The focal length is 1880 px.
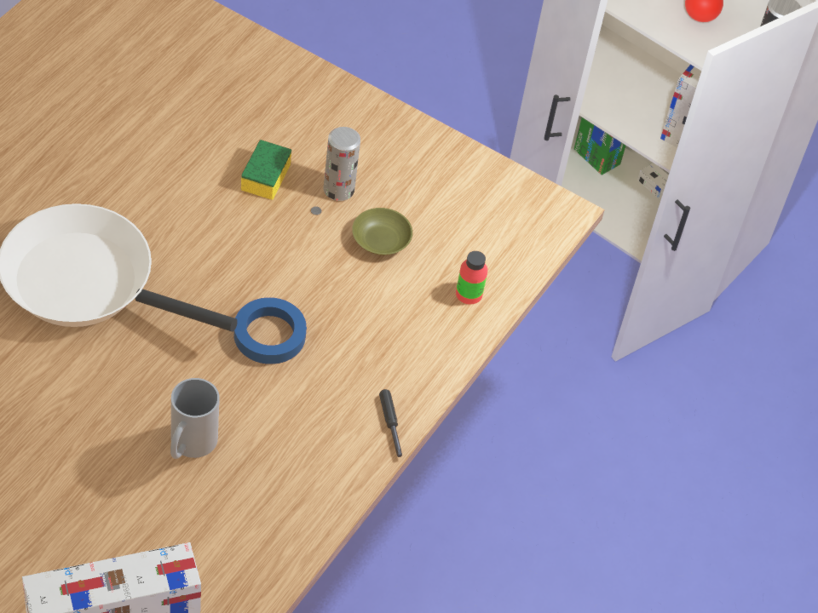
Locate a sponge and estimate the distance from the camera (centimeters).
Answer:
(266,169), 314.0 centimeters

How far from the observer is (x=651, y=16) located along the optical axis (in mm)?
3747

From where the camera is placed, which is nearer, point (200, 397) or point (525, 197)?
point (200, 397)

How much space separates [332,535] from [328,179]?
0.659m

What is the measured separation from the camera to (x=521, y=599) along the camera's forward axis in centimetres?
360.3

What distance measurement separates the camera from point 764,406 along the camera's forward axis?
3945mm

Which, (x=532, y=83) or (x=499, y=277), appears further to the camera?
(x=532, y=83)

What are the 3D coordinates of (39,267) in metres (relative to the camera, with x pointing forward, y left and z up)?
(3.010, 0.592, 0.062)

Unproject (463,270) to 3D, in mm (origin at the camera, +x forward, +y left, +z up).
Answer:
(3012, -87, 58)

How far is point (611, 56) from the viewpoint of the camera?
4099mm

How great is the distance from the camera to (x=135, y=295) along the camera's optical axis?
2.946 meters

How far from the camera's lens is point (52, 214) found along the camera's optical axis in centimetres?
303.9

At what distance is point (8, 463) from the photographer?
2786 mm

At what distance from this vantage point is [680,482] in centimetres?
380.6

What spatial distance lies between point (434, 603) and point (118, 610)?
1.167 metres

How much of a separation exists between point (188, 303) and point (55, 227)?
0.284m

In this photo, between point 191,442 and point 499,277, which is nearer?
point 191,442

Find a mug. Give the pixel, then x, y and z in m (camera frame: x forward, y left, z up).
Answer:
[194, 418], at (2.742, 0.313, -0.164)

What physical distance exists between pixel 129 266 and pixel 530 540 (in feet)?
3.564
